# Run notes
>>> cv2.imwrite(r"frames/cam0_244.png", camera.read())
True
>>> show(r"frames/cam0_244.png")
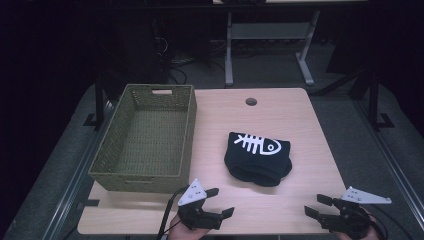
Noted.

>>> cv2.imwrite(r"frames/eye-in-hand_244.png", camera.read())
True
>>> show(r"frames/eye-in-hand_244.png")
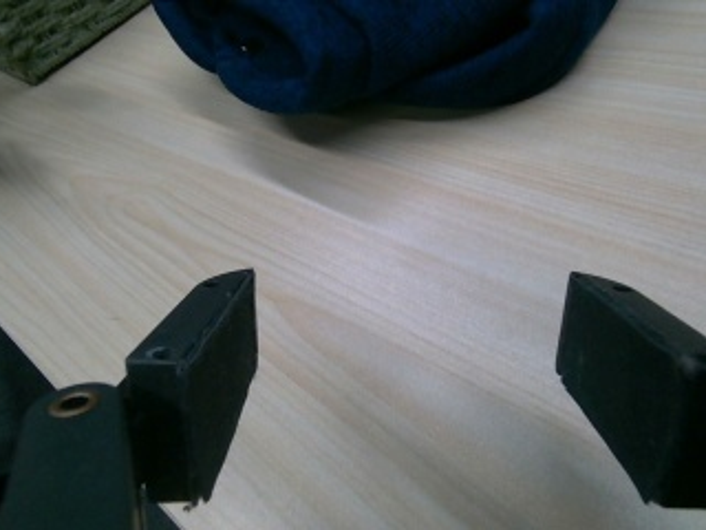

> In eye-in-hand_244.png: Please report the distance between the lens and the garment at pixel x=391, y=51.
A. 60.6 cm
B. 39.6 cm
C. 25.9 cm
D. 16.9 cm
D
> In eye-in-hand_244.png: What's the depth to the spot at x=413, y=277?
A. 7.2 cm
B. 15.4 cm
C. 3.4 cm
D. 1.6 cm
B
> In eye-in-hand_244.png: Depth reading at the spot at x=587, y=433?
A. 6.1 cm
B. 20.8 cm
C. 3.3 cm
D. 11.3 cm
D
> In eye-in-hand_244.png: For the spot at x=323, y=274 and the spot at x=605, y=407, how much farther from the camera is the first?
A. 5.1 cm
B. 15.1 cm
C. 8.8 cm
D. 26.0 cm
C
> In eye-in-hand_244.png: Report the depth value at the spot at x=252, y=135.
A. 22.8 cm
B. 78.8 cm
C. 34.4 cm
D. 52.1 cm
A
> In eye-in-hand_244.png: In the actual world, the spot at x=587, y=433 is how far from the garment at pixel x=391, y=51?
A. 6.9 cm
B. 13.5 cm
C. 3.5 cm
B
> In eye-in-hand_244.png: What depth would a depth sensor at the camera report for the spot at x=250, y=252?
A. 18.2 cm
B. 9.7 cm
A
